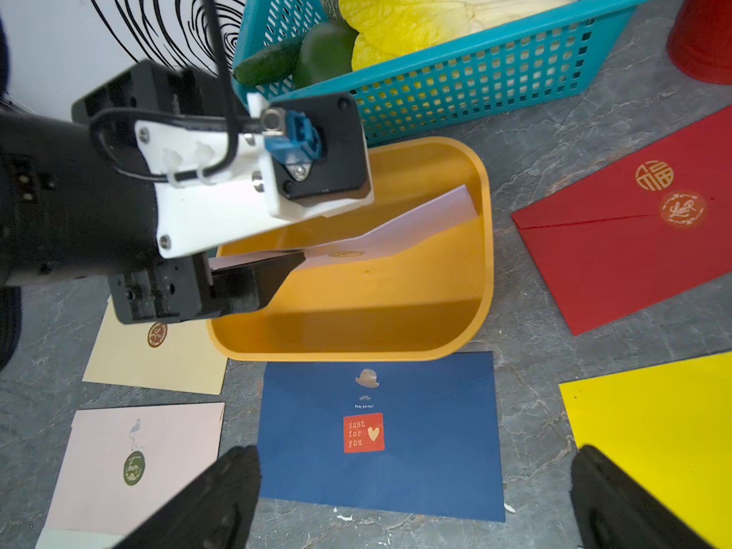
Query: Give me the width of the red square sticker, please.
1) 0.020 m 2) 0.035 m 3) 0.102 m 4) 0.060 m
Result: 2) 0.035 m
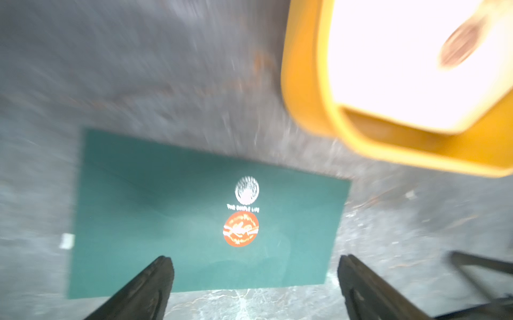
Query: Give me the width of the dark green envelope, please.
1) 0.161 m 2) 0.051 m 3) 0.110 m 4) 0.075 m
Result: 3) 0.110 m
